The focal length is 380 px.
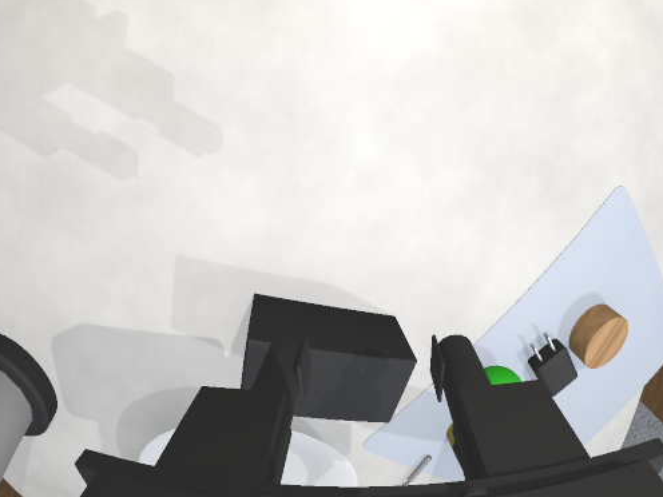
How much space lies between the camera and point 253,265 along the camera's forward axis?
0.661ft

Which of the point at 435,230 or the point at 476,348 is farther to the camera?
the point at 476,348

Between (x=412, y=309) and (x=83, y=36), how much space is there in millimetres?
243

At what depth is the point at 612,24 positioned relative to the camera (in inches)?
6.52

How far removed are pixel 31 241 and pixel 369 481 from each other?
31.7cm

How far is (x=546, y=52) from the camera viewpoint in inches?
6.78

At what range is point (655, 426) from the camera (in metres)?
1.172

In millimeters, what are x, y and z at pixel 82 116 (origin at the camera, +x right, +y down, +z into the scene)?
(-131, -68, 160)

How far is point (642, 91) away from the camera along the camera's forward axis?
0.184 metres

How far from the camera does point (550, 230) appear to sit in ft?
0.705

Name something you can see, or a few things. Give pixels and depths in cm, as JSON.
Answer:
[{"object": "plug", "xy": [552, 365], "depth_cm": 23.6}, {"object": "cylinder", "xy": [598, 336], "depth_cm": 22.7}, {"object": "block", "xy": [341, 357], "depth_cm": 17.5}]

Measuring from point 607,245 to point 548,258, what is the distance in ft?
0.191

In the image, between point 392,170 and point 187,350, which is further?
point 187,350

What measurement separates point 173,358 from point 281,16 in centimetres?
20.3

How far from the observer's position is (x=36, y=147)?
161 millimetres

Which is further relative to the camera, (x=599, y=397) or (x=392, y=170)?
(x=599, y=397)

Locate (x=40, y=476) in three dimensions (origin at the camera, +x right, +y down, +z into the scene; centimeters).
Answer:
(-30.3, 22.7, 25.6)

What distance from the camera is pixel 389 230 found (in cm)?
20.3
